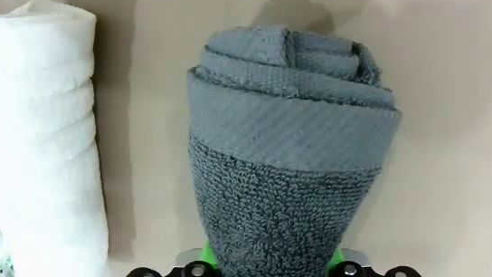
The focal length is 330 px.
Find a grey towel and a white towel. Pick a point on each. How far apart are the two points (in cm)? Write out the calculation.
Grey towel: pixel (294, 114), depth ≈ 8.9 cm
White towel: pixel (47, 190), depth ≈ 15.0 cm
Gap across the image ≈ 14.0 cm
Depth gap = 15.0 − 8.9 = 6.1 cm
Distance = √(gap across the image² + depth gap²) = √(14.0² + 6.1²) = 15.3 cm
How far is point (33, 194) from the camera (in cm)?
14.4
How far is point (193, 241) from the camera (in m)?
0.22
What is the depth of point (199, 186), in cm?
10.9
